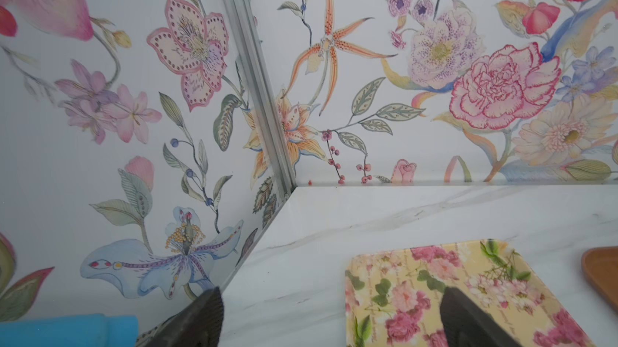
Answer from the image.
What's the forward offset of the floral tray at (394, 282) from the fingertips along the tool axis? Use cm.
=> 14.8 cm
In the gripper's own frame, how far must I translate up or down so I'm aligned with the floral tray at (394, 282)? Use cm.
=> 17.3 cm down
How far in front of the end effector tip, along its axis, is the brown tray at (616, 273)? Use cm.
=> 12.6 cm
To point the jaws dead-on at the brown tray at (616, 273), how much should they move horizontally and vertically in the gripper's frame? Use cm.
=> 30.6 cm to the right, 13.3 cm down
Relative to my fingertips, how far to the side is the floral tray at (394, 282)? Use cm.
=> 7.5 cm to the right
